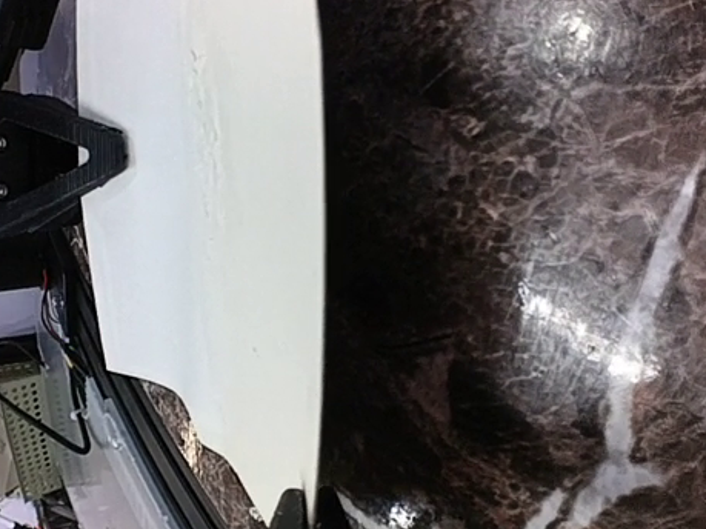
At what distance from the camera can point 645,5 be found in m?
0.059

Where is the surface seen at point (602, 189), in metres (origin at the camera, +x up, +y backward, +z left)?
(0.010, -0.070, -0.036)

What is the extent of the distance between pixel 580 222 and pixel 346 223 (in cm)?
5.4

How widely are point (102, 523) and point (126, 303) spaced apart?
399 mm

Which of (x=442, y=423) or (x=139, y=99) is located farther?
(x=139, y=99)

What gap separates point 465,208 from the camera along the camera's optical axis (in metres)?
0.089

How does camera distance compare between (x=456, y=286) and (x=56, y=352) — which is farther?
(x=56, y=352)

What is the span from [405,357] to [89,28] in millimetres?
180

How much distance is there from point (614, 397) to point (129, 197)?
0.180m

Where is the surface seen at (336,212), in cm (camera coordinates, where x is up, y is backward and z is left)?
(1.1, -11.7, 0.4)

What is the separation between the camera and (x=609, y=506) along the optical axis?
0.072 metres

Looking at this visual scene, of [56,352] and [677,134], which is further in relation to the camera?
[56,352]

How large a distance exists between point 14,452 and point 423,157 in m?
0.865

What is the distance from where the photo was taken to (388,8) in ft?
0.314

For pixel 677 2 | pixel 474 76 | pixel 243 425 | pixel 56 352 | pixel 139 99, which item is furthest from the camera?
pixel 56 352

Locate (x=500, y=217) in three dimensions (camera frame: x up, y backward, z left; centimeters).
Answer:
(0.7, -8.4, -2.4)

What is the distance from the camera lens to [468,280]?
0.091m

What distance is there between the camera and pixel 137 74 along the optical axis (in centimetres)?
17.4

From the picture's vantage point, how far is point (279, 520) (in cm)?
8.0

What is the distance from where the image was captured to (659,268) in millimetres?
65

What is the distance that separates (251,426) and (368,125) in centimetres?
9.2

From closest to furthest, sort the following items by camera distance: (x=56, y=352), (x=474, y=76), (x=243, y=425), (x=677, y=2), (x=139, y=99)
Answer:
(x=677, y=2) → (x=474, y=76) → (x=243, y=425) → (x=139, y=99) → (x=56, y=352)

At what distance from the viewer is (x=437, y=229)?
0.311ft
